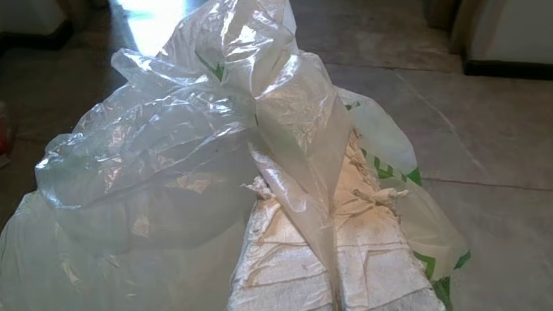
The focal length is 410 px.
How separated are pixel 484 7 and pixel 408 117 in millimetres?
326

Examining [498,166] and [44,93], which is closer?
[498,166]

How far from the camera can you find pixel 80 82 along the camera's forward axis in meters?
1.17

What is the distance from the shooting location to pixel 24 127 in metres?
1.06

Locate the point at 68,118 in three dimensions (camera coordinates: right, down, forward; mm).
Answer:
(-543, -98, 1075)

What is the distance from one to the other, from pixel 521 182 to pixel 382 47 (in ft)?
1.76

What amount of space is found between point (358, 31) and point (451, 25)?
27.3 centimetres

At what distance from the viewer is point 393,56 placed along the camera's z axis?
1169 mm

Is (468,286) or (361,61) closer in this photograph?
(468,286)

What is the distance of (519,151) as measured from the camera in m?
0.93

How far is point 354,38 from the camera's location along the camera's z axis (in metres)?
1.23

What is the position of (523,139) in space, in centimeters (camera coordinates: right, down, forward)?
(57.6, -3.8, 95.9)

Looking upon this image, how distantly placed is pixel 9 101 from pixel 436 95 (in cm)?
114.6

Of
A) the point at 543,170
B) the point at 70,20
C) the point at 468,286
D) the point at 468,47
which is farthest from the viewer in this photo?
the point at 70,20

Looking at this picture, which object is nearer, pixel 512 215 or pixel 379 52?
pixel 512 215

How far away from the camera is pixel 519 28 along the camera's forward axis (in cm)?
98.9

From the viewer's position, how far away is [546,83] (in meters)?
1.07

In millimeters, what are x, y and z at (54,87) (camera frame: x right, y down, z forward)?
(-625, -189, 1154)

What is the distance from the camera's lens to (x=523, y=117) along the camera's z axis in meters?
1.00

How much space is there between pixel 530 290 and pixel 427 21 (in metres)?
0.84

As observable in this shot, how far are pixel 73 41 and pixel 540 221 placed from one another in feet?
4.44

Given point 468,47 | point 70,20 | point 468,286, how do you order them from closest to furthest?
point 468,286 < point 468,47 < point 70,20

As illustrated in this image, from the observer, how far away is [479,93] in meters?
1.06
